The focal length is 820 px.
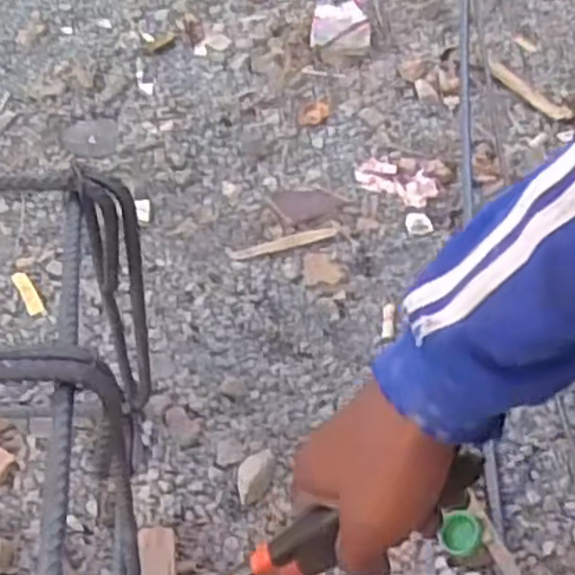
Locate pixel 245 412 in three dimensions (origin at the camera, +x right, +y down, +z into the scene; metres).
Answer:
(-0.036, 0.105, 0.695)

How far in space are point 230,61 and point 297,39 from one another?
3.82 inches

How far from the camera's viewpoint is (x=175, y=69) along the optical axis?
3.407ft

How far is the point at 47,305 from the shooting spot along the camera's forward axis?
770mm

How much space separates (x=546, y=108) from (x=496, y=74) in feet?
0.27

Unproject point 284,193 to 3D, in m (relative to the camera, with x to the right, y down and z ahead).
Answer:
(-0.004, -0.099, 0.870)

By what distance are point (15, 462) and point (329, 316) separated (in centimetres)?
30.8

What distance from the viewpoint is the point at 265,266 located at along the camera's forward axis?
2.677ft

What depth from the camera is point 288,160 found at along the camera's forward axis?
0.92m

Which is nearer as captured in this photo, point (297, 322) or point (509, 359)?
point (509, 359)

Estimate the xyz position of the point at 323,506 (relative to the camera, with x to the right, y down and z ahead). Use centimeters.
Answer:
(1.8, 11.2, 42.6)

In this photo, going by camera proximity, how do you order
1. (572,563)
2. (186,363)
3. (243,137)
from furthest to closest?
(243,137), (186,363), (572,563)

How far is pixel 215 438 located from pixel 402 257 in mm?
276

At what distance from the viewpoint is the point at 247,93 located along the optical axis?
3.338ft

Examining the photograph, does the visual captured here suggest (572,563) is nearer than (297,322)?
Yes

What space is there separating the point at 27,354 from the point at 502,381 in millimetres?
218

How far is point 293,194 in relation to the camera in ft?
2.86

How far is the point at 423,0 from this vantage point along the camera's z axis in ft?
3.85

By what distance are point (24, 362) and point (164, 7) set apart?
33.62 inches

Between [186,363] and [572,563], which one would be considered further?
[186,363]

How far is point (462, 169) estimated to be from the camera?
920 mm

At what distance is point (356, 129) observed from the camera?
37.90 inches

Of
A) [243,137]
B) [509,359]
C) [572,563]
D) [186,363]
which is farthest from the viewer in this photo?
[243,137]
